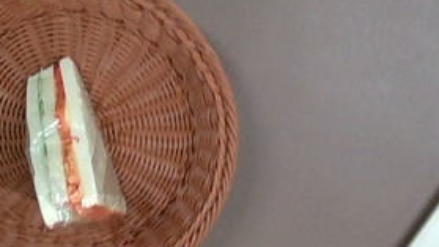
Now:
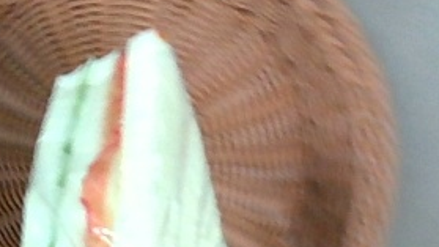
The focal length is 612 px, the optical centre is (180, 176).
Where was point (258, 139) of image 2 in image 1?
[161, 122]
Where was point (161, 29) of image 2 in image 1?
[103, 50]
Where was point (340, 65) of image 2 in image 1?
[208, 79]
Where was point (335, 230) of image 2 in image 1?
[206, 178]
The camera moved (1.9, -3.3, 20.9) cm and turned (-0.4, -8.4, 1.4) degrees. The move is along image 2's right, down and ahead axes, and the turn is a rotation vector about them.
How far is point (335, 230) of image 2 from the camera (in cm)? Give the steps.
Match in image 1: (206, 178)
Lens distortion: small
Without the rotation = (206, 178) rotated by (0.4, 8.4, -1.4) degrees = (297, 172)
Shift in y = 172 - 230 = -58 px
Pixels from centre = 172 - 176 = -4 px
Depth = (focal length * move down - pixels from centre * move ahead) / shift = (612 * (-3.3) - (-4) * 20.9) / (-58) = (-2019.6 - (-83.6)) / (-58) = -1936 / (-58) = 33.4 cm
